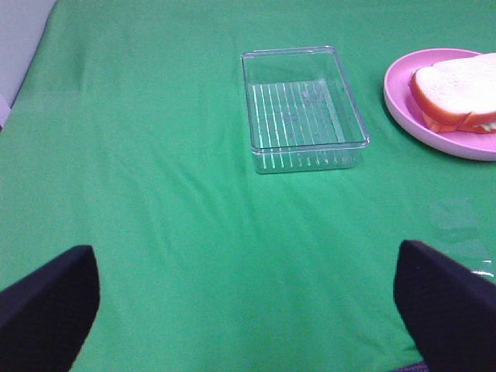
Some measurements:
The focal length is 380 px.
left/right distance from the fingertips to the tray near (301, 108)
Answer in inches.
Right: 3.3 in.
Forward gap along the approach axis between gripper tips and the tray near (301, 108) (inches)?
Roughly 16.8 in.
